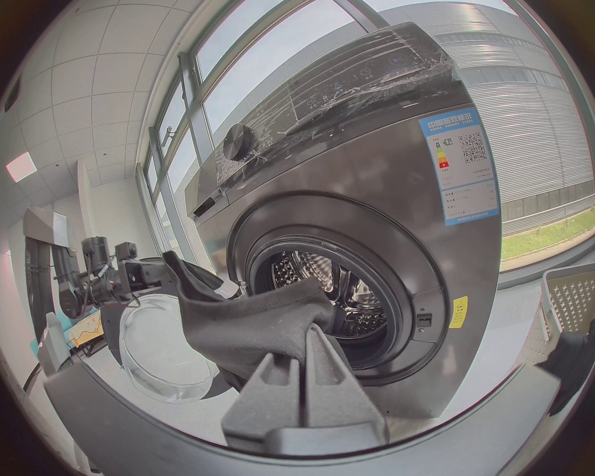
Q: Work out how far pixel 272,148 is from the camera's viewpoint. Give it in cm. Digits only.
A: 19.4
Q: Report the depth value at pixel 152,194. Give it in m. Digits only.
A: 2.761
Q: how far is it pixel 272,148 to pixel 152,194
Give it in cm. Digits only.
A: 419.0
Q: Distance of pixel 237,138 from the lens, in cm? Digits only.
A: 21.3
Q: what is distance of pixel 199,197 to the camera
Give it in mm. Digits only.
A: 334
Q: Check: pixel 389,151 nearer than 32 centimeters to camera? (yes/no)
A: Yes.
